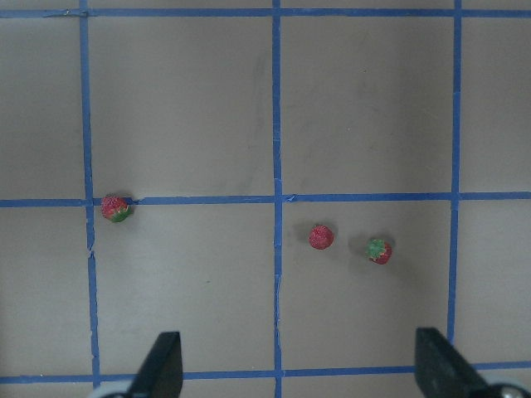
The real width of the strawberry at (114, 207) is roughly 4 centimetres.
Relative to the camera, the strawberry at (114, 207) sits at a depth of 47 centimetres.
